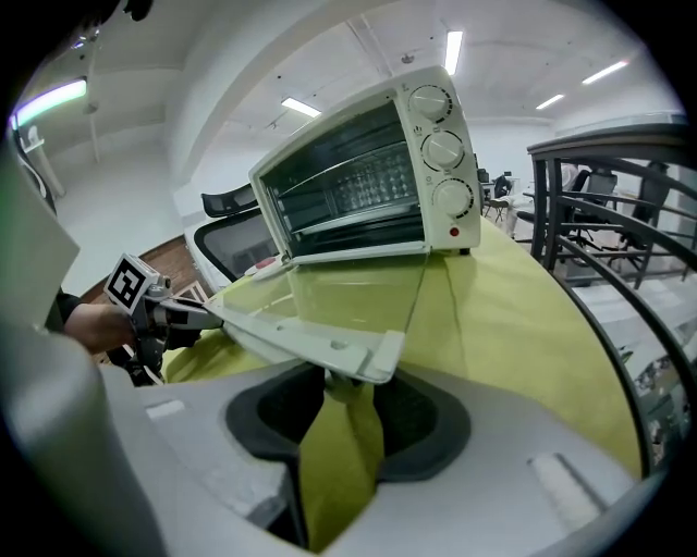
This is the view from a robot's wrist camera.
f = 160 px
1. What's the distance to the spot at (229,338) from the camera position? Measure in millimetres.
roughly 209 millimetres
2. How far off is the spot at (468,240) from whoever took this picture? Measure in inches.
roughly 7.8 inches
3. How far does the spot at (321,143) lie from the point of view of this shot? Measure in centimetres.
roughly 24.9 centimetres
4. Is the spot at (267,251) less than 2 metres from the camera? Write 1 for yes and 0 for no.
1
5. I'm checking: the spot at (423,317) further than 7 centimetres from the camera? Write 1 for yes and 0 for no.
1
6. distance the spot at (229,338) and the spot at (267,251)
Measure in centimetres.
roughly 70.9 centimetres
